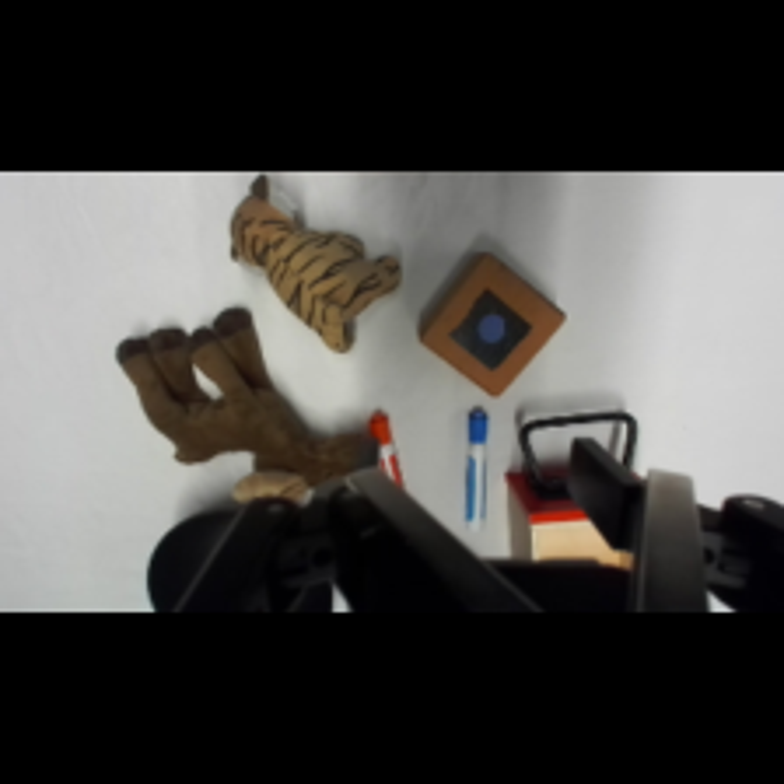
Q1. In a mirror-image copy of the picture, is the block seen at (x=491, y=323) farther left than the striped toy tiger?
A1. yes

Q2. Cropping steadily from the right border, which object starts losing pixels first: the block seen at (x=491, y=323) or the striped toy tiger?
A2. the block

